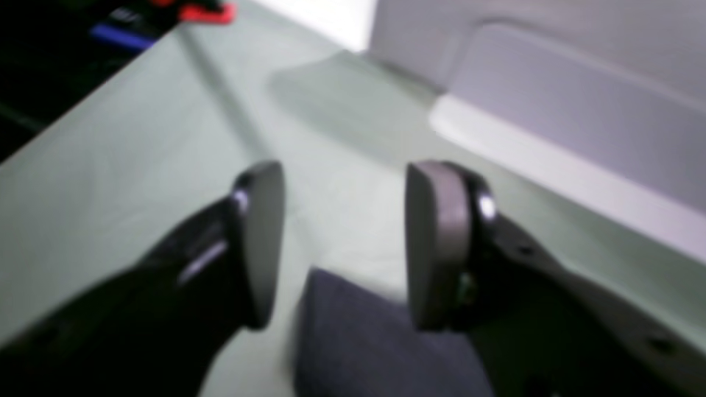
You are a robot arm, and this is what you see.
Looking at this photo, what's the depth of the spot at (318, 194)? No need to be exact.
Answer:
It's 0.36 meters away.
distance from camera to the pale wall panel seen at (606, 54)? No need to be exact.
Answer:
Somewhere near 0.35 meters.
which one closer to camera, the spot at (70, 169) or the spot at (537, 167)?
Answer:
The spot at (70, 169) is closer.
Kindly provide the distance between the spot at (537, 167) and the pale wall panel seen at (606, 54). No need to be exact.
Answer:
Roughly 0.12 meters.
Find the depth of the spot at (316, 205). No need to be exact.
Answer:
Roughly 0.35 meters from the viewpoint.
